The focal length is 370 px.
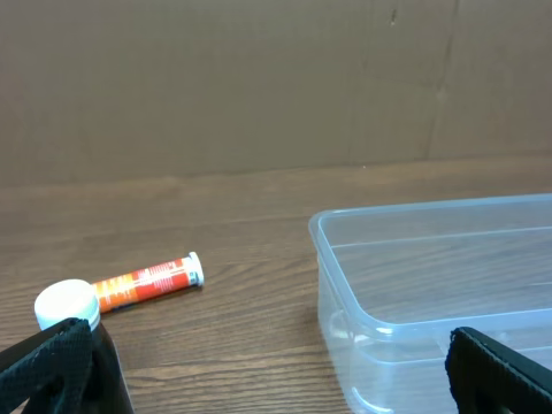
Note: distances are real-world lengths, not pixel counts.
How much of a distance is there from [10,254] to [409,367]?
433mm

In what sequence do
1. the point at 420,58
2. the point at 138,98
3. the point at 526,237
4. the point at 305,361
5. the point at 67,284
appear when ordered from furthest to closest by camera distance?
the point at 420,58, the point at 138,98, the point at 526,237, the point at 305,361, the point at 67,284

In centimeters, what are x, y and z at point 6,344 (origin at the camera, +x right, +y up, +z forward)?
(-22.7, -11.5, 30.5)

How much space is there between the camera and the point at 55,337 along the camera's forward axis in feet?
0.262

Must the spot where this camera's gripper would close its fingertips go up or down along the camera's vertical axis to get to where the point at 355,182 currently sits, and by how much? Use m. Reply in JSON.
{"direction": "up", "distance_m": 0.073}

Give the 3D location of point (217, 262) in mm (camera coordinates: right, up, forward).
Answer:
(-63, -61, 406)

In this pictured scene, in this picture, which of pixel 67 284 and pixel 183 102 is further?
pixel 183 102

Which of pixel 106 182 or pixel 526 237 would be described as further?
pixel 106 182

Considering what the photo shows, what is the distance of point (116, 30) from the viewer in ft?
1.627

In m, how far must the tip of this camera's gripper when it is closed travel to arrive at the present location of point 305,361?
0.219

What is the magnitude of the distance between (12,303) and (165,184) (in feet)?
0.914

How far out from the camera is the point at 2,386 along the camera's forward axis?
2.52 inches

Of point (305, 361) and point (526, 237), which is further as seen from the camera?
point (526, 237)

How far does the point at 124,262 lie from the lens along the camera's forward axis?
0.406 metres

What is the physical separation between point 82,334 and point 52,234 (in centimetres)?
43.1

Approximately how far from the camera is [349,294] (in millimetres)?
222

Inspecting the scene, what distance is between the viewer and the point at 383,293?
14.22 inches

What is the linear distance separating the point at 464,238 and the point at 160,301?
0.287 metres

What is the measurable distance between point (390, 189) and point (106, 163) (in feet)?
1.446

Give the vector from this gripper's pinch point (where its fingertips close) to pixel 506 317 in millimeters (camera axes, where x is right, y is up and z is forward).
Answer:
(131, -27, 112)

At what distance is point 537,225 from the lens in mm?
343

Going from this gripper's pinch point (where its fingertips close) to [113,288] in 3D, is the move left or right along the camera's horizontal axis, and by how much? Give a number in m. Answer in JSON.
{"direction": "left", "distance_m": 0.144}

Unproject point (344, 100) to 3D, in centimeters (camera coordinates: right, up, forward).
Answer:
(10.8, 16.8, 59.3)

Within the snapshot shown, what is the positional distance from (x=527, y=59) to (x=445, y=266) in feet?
1.515

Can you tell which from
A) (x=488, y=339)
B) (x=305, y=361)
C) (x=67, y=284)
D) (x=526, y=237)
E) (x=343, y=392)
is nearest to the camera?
(x=488, y=339)

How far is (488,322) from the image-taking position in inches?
8.11

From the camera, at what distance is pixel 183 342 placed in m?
0.309
